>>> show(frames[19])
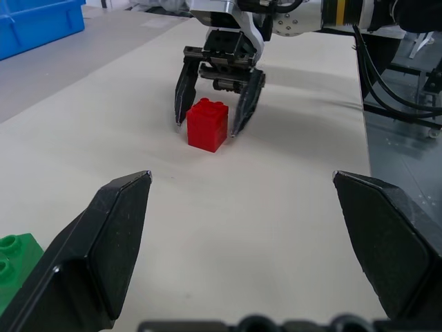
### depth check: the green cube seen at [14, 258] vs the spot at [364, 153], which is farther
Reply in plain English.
From the camera's viewpoint, the farther of the green cube seen at [14, 258] and the spot at [364, 153] is the spot at [364, 153].

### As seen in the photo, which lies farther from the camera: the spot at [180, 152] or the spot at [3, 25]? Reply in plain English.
Of the pair the spot at [180, 152] and the spot at [3, 25], the one farther out is the spot at [3, 25].

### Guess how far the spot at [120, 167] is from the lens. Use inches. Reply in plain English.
The camera depth at the spot at [120, 167] is 9.9 in.

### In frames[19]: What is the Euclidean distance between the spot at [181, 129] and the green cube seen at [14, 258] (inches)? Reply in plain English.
A straight line from the spot at [181, 129] to the green cube seen at [14, 258] would be 7.5 in long.

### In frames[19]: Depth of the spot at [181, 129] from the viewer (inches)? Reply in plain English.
Looking through the camera, the spot at [181, 129] is about 11.8 in away.

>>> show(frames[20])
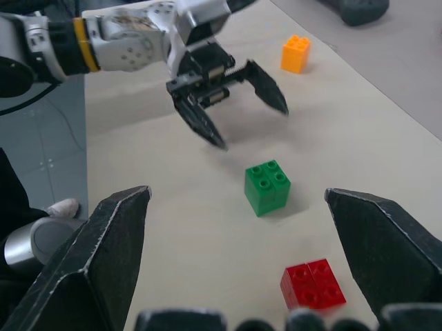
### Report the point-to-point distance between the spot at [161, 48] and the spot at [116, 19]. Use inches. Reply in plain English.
The direct distance between the spot at [161, 48] and the spot at [116, 19] works out to 2.2 in.

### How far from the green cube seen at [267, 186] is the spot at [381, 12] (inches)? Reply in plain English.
distance from the spot at [381, 12] to the green cube seen at [267, 186] is roughly 17.7 in

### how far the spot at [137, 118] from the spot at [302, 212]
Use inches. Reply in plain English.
Measured point to point, the spot at [137, 118] and the spot at [302, 212] are 9.3 in apart.

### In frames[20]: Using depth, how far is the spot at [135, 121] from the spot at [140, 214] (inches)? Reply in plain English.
The distance from the spot at [135, 121] to the spot at [140, 214] is 11.3 in.

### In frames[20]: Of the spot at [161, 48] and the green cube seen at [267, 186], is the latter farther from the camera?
No.

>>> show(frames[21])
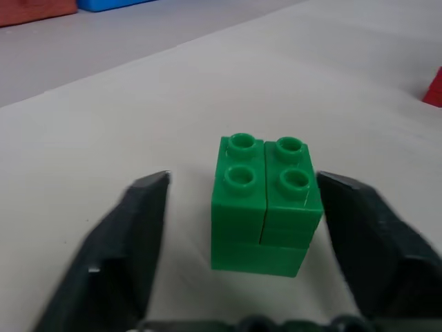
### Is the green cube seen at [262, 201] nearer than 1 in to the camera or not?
No.

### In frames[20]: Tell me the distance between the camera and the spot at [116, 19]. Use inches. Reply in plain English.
In camera coordinates, the spot at [116, 19] has a depth of 11.7 in.

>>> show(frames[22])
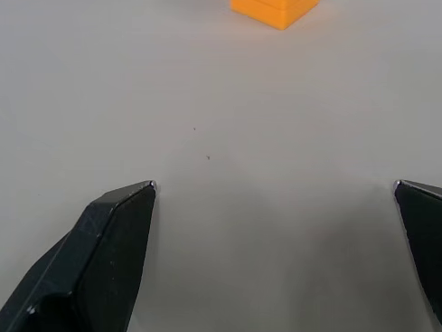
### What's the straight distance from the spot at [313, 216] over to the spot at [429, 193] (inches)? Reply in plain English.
The spot at [313, 216] and the spot at [429, 193] sit about 1.2 in from each other.

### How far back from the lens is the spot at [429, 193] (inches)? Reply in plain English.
The spot at [429, 193] appears at a camera distance of 3.2 in.

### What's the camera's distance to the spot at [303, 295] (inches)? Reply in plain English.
From where the picture was taken, the spot at [303, 295] is about 3.4 in away.

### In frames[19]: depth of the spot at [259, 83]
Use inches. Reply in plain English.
Seen from the camera, the spot at [259, 83] lies at a depth of 10.7 in.

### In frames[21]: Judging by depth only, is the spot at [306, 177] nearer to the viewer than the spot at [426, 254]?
No.

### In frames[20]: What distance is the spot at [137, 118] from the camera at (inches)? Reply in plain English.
The estimated depth of the spot at [137, 118] from the camera is 14.1 in.

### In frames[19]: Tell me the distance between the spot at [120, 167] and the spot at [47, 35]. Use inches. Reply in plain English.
The vector from the spot at [120, 167] to the spot at [47, 35] has a length of 16.7 in.

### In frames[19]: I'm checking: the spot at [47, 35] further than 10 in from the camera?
Yes.

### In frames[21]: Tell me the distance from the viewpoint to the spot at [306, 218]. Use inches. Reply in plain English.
The range from the camera to the spot at [306, 218] is 3.1 in.

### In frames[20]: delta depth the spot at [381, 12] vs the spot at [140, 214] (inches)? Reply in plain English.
Relative to the spot at [140, 214], the spot at [381, 12] is further back by 15.1 in.

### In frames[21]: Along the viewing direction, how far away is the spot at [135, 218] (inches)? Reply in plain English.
From the lens, the spot at [135, 218] is about 2.8 in away.

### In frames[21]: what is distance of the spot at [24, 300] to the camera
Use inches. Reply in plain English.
The spot at [24, 300] lies at roughly 3.5 in from the camera.

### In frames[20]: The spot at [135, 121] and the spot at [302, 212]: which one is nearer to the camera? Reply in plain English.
Checking the spot at [135, 121] against the spot at [302, 212], the one with less depth is the spot at [302, 212].

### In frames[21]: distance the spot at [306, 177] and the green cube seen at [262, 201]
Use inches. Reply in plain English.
The distance from the spot at [306, 177] to the green cube seen at [262, 201] is 0.6 in.

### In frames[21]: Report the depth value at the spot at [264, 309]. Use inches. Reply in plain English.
The spot at [264, 309] sits 3.5 in from the camera.

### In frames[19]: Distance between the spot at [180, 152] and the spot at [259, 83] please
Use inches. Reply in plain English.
The distance separating the spot at [180, 152] and the spot at [259, 83] is roughly 4.1 in.

